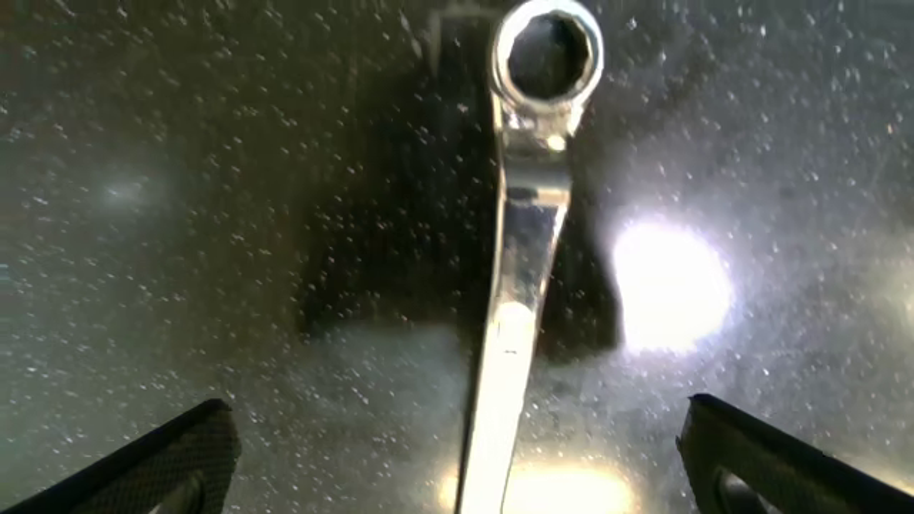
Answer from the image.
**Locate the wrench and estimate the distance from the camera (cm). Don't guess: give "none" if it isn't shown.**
<521, 244>, 10 centimeters

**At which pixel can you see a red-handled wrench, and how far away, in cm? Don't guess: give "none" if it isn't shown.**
none

